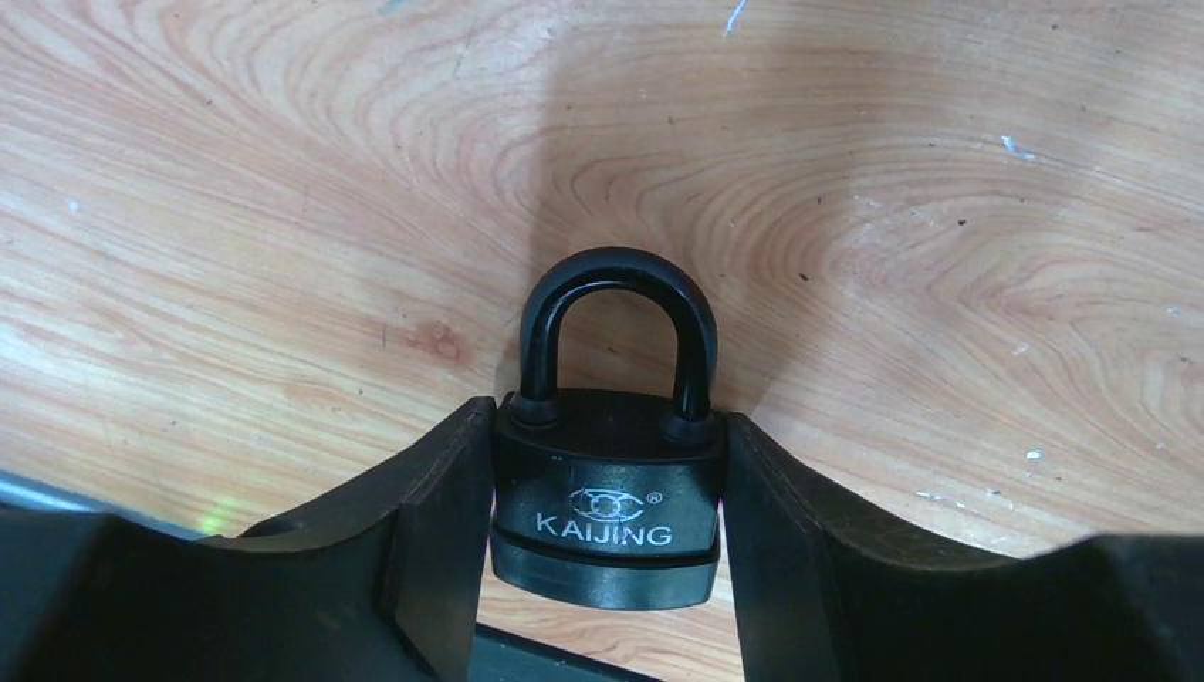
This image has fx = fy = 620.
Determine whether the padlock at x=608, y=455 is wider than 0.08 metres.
no
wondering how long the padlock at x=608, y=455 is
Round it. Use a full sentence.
The span of the padlock at x=608, y=455 along its longest direction is 0.08 metres.
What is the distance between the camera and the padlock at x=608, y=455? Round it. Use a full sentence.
The camera is separated from the padlock at x=608, y=455 by 0.13 metres.
